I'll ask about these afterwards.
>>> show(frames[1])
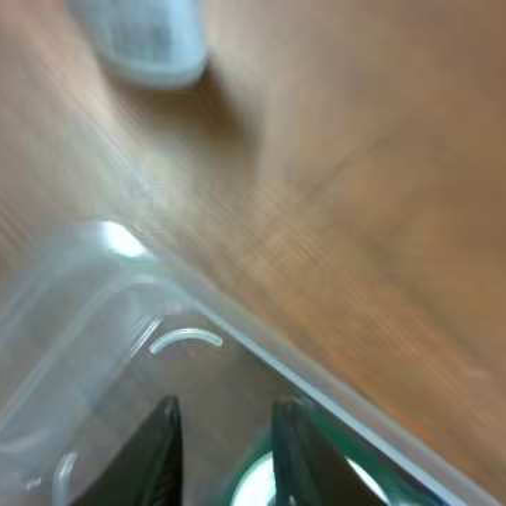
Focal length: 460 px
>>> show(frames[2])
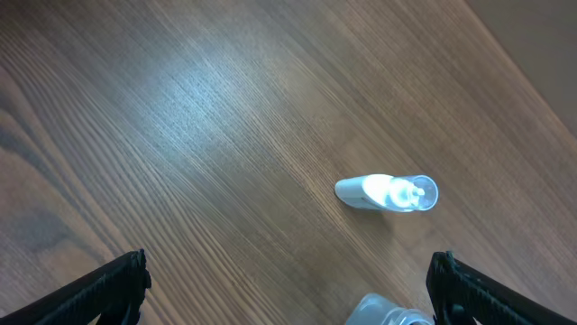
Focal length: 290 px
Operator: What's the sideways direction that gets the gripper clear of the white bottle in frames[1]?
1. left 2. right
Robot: 2.
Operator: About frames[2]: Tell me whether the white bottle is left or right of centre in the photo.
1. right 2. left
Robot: 1.
